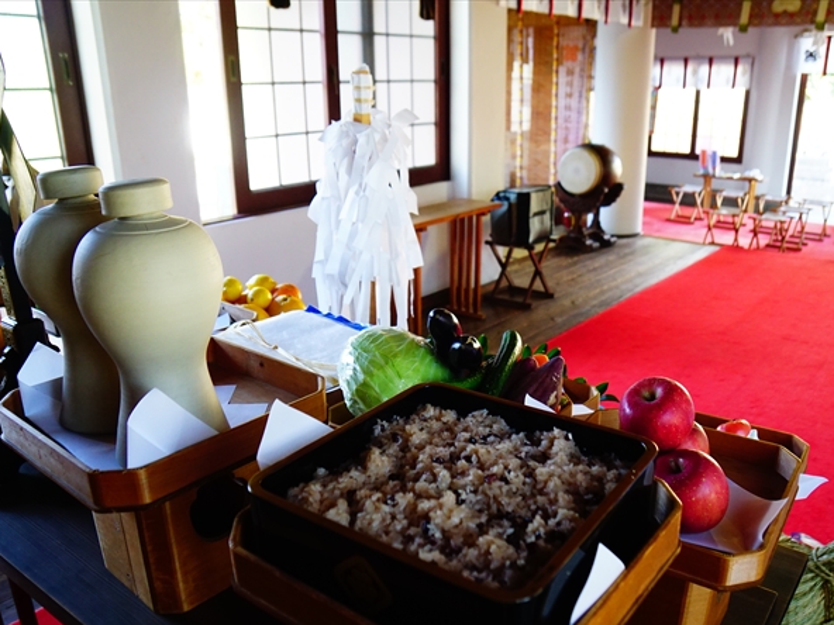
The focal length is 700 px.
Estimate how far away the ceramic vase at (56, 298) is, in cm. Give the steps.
Endpoints: (55, 169), (75, 432)
Physical span ≈ 31.8 cm
Apparent span = √((75 - 55)² + (432 - 169)²) = 264 px
Distance from the camera = focal length · physical span / apparent span = 700 · 31.8 / 264 = 84.3 cm
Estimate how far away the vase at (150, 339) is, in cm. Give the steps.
Endpoints: (150, 178), (218, 432)
Physical span ≈ 29.0 cm
Apparent span = √((218 - 150)² + (432 - 178)²) = 263 px
Distance from the camera = focal length · physical span / apparent span = 700 · 29.0 / 263 = 77.2 cm
